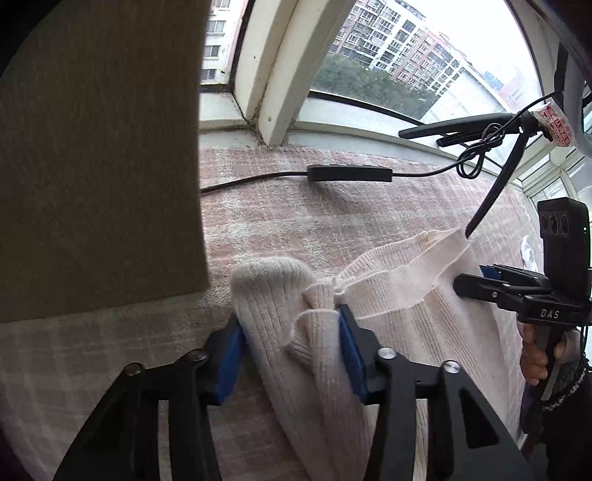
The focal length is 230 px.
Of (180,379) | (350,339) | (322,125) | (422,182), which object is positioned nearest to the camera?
(180,379)

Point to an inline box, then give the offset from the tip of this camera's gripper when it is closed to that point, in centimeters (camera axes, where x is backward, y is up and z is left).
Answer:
(350, 173), offset (-4.4, 9.7, -4.7)

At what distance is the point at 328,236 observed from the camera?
0.167 m

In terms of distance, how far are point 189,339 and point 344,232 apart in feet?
0.432

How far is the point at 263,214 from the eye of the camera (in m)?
0.154

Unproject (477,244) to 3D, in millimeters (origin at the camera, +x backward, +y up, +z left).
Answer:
(-262, 9, -280)

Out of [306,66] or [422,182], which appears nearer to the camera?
[306,66]

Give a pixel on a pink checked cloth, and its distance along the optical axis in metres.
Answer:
(333,222), 0.172 metres

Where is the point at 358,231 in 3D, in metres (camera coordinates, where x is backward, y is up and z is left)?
(-0.178, 0.015, -0.053)

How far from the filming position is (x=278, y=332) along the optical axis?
0.105 metres

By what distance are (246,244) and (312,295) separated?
5.5 centimetres

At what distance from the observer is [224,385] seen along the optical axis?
0.233 ft

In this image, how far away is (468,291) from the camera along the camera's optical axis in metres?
0.148

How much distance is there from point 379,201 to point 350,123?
9.4 cm

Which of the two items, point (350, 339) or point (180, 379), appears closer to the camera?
point (180, 379)

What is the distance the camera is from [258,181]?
16.2 centimetres

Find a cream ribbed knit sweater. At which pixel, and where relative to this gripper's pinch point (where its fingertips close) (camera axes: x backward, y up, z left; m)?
(407, 296), offset (-0.009, 0.003, -0.079)

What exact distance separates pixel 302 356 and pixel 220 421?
2.61 inches

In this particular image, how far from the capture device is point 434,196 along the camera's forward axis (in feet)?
0.828

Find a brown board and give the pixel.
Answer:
(93, 148)

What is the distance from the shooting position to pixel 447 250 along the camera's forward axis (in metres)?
0.173
